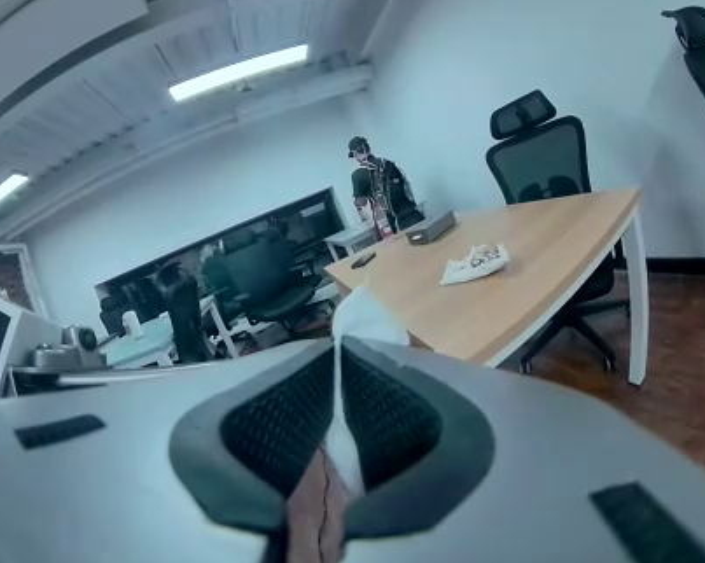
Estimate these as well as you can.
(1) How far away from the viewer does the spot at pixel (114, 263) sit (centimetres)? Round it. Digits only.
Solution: 276
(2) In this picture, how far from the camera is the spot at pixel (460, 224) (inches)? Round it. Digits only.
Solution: 45
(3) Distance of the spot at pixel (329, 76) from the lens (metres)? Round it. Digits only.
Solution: 2.38
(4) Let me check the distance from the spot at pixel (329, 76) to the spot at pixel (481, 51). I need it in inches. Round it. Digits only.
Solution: 71
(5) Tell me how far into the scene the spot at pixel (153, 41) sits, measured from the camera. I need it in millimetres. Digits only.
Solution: 1045
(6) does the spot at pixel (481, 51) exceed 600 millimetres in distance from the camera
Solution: yes
